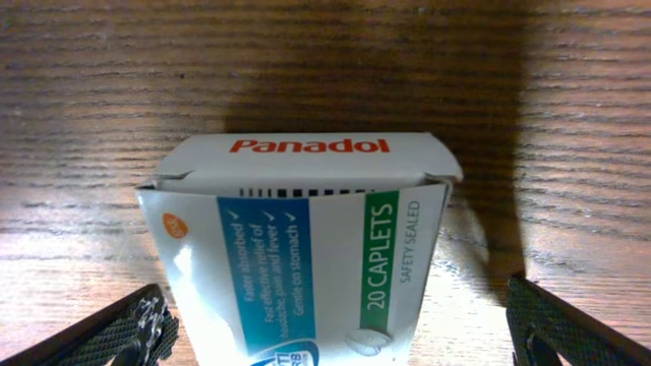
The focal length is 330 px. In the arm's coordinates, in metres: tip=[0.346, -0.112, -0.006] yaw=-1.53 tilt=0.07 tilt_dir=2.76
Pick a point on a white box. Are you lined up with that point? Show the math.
White box: at (292, 215)
Going straight down, the gripper lands at: (322, 289)
Gap right in the picture ≈ -0.004 m
Gap up in the picture ≈ 0.046 m
Picture right, in the arm's axes = (cos(yaw), sin(yaw)) = (cos(-1.53), sin(-1.53)) = (0.041, -0.999)
Picture up, in the arm's axes = (-sin(yaw), cos(yaw)) = (0.999, 0.041)
Move = gap right × picture right + gap up × picture up = -0.004 × (0.041, -0.999) + 0.046 × (0.999, 0.041) = (0.046, 0.006) m
Target = tip + move = (0.346, -0.112) + (0.046, 0.006) = (0.392, -0.106) m
Distance to move = √(0.046² + 0.006²) = 0.046 m
Lined up (within 0.02 m)? 0.046 ≥ 0.02, so no
